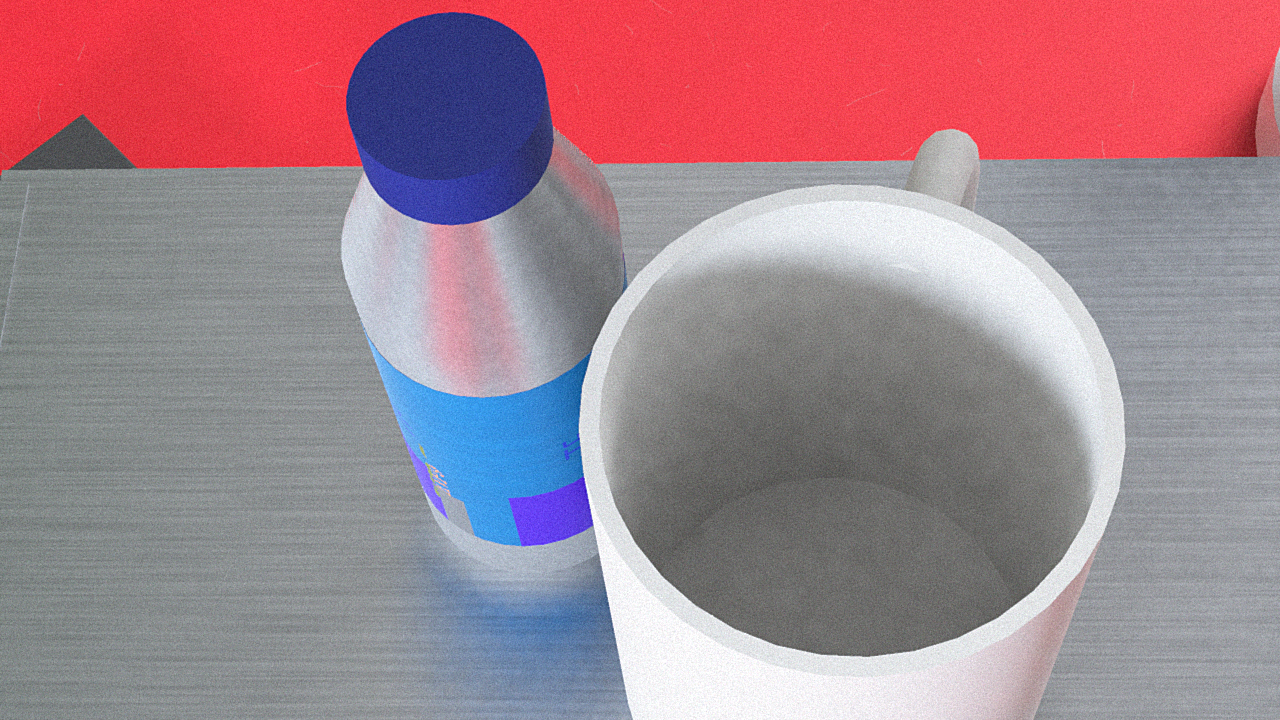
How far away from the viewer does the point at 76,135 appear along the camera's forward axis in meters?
0.69

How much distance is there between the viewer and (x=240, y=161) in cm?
73.8

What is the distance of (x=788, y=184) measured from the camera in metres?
0.46

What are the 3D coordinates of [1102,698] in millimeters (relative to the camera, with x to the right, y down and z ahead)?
(90, 66, 408)

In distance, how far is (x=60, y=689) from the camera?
1.379 feet

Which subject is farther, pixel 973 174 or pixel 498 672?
pixel 498 672

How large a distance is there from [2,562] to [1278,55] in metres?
0.46

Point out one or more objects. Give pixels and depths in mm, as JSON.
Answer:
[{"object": "mug", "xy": [849, 458], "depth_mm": 418}]

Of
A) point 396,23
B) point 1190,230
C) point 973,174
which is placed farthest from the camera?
point 396,23

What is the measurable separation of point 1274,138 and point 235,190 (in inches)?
14.63

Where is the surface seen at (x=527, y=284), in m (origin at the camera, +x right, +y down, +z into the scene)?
(-0.018, -0.012, 0.333)

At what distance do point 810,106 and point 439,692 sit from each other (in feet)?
1.21

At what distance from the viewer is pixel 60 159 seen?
0.68 m

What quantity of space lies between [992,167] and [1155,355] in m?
0.06

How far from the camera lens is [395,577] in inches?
16.83

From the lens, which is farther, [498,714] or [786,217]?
[498,714]

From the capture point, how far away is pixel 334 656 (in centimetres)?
42.0

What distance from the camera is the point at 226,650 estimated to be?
0.42 metres
